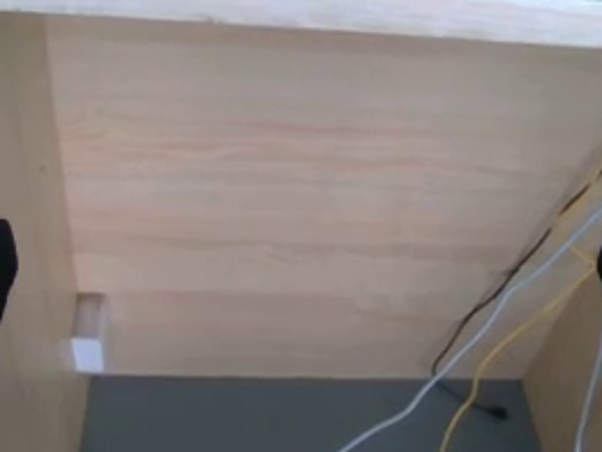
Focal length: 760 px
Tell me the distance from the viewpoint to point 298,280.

1.18 metres

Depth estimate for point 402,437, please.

1.30 metres

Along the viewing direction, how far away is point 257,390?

1.33 metres

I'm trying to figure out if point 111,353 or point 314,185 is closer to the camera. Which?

point 314,185

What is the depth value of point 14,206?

0.71 metres

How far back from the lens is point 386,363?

1.35 metres

